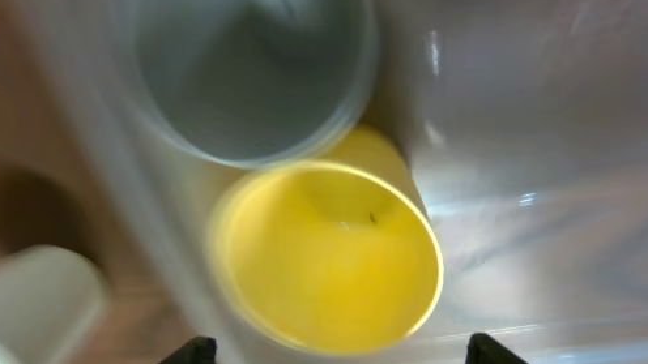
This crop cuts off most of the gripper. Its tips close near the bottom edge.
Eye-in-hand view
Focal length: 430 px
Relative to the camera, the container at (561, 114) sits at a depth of 7.5 inches.
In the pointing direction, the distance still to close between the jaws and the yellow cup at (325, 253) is 4.1 inches.
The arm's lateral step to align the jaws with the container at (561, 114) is 4.1 inches right.
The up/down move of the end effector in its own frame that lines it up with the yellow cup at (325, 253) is 1.5 inches down.
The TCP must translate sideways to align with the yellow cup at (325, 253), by 0.1 inches left.
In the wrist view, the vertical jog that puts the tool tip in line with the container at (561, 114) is 1.0 inches up.
